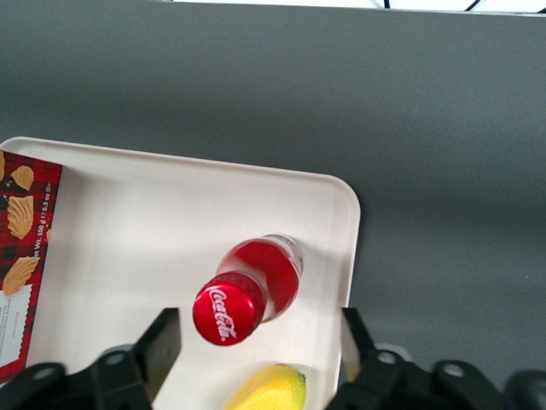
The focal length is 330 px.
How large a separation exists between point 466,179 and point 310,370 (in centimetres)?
22.7

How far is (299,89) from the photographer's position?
31.9cm

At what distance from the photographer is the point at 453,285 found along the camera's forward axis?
297mm

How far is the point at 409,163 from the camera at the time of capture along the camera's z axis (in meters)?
0.31

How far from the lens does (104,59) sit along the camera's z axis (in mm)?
338

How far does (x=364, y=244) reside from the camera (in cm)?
30.6

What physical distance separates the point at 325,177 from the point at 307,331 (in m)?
0.14

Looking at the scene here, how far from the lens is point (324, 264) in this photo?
1.007 ft

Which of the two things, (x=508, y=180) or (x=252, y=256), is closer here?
(x=252, y=256)

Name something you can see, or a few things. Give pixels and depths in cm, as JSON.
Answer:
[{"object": "cap", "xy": [226, 311], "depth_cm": 12.4}]

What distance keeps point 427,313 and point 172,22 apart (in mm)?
378

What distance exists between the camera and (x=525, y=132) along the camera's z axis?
0.30 meters

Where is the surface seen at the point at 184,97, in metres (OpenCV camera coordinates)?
(-0.092, -0.108, 0.328)

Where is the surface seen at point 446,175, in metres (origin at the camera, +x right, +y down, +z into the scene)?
(0.157, -0.028, 0.303)

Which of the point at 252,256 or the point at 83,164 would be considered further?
the point at 83,164

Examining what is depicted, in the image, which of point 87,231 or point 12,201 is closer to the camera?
point 12,201

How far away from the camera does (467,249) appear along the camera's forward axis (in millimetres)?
298

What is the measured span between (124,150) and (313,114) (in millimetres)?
191
